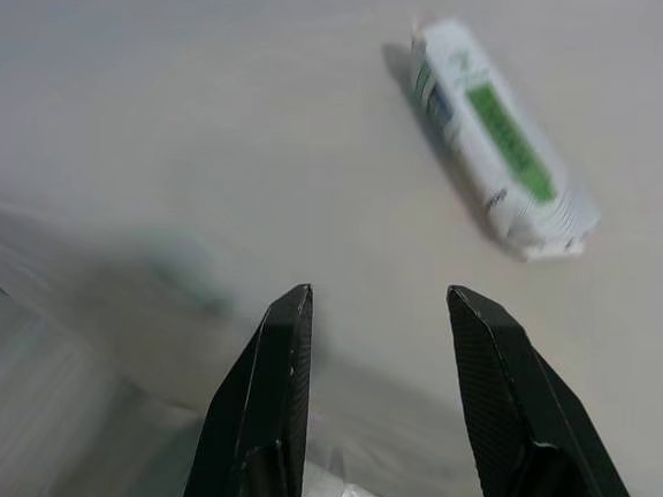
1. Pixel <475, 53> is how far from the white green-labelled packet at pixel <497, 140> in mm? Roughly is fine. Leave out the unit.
57
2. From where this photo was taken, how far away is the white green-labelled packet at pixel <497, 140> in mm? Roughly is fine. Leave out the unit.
236
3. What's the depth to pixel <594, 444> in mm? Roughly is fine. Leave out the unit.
67
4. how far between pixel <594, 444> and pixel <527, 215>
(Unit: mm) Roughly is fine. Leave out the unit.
166
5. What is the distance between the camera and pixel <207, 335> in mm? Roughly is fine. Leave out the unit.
247
